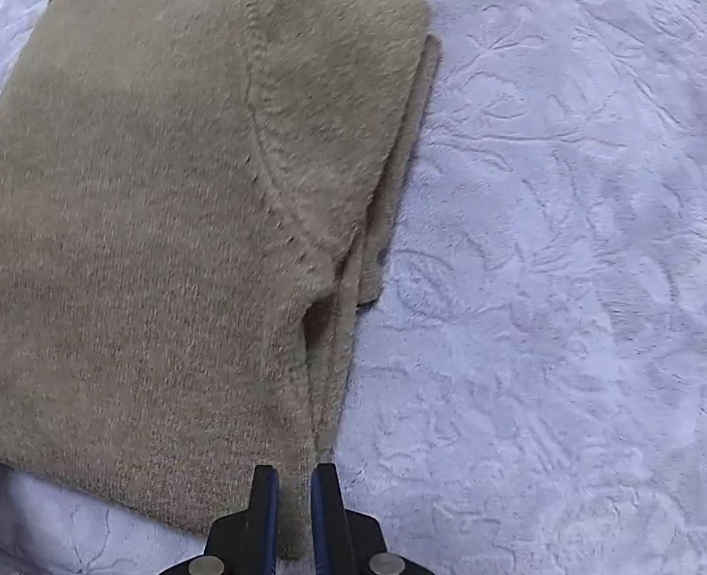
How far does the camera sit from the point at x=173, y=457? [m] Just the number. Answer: 0.135
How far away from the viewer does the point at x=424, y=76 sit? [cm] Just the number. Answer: 18.9
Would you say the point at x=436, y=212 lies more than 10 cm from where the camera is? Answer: yes
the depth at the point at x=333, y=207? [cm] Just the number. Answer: 15.2
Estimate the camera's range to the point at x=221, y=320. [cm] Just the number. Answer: 14.7
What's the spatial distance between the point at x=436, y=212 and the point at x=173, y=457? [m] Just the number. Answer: 0.137
